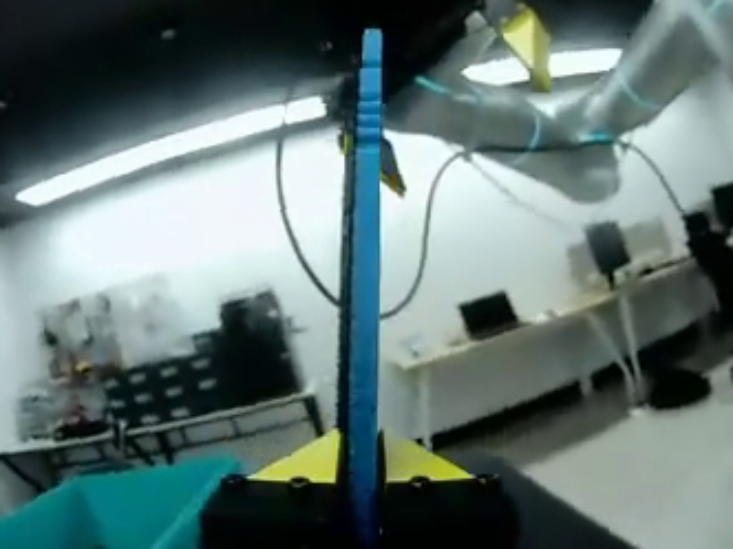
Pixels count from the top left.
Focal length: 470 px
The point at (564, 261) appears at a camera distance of 3.2 m.
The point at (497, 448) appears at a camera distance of 2.7 m.
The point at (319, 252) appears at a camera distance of 3.1 m.
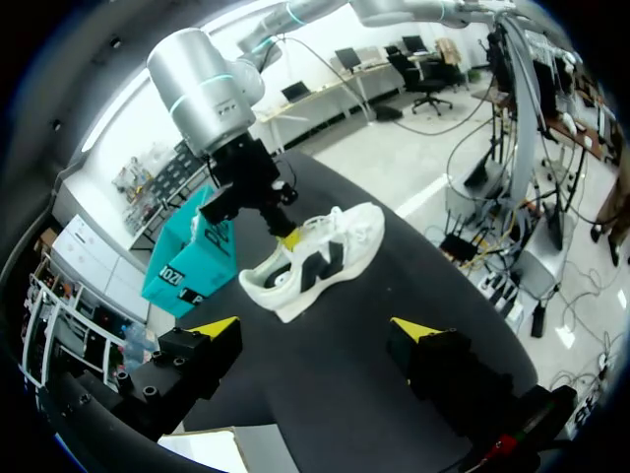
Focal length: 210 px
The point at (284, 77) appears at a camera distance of 2.4 m.
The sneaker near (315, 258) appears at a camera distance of 0.3 m.
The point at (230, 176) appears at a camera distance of 0.2 m.
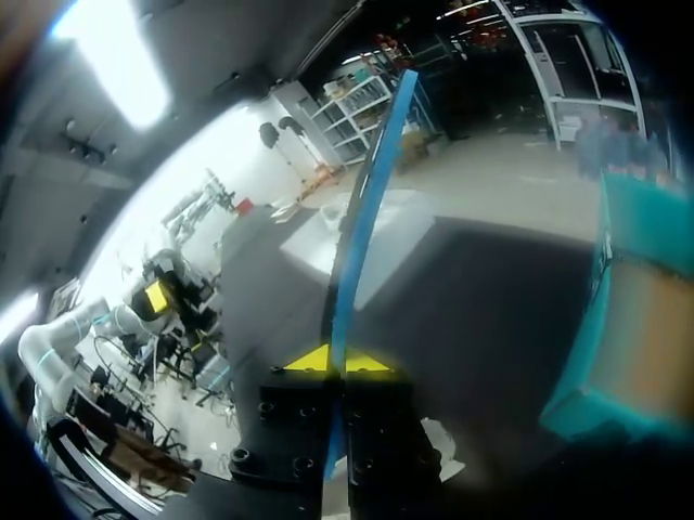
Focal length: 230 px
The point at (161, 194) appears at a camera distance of 3.2 m.
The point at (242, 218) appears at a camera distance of 3.3 m.
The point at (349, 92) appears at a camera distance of 3.0 m.
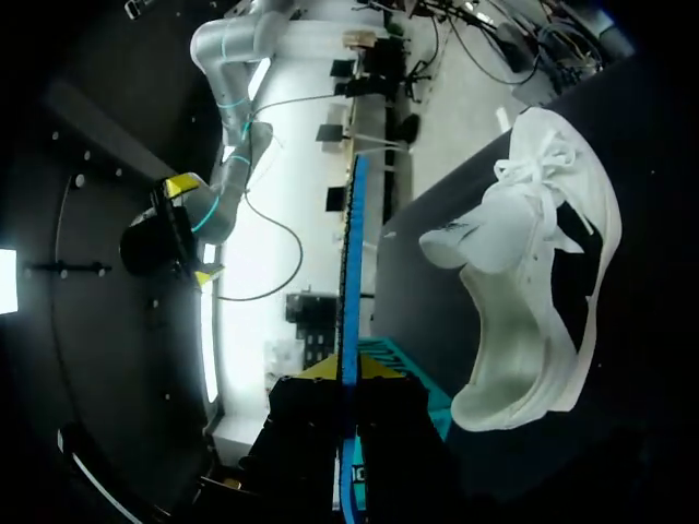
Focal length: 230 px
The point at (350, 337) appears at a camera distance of 0.1 m.
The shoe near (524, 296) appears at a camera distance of 0.1 m.
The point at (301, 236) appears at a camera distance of 3.1 m.
